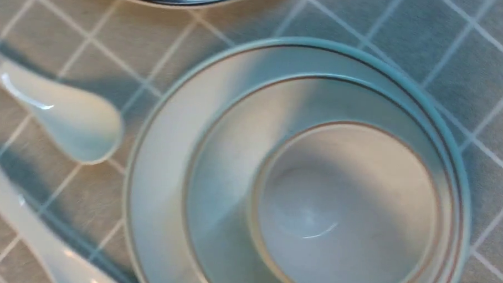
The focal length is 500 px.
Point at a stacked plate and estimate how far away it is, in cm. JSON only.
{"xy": [155, 185], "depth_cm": 26.0}
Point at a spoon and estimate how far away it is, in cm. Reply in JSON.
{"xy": [67, 279], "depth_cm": 27.5}
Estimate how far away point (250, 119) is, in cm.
26.4
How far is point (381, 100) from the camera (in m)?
0.258
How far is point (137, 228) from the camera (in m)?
0.260
